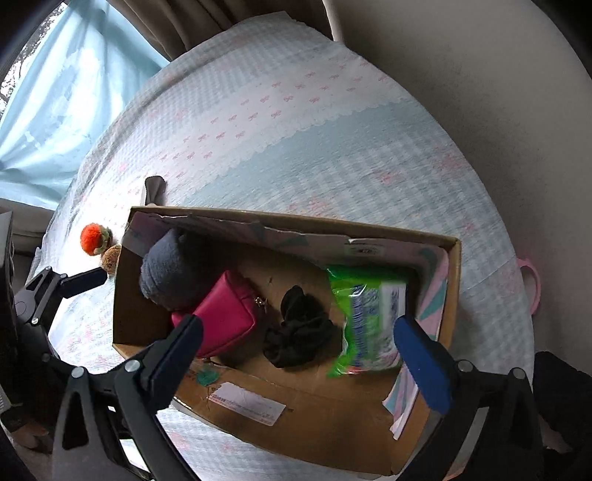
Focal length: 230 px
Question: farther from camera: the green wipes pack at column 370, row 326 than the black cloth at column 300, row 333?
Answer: no

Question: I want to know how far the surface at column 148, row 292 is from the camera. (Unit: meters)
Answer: 0.192m

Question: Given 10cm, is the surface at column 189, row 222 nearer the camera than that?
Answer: no

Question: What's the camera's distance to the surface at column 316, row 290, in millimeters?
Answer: 217mm

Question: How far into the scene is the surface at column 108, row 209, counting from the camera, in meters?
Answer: 0.396m

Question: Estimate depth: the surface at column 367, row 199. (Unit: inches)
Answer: 9.1in

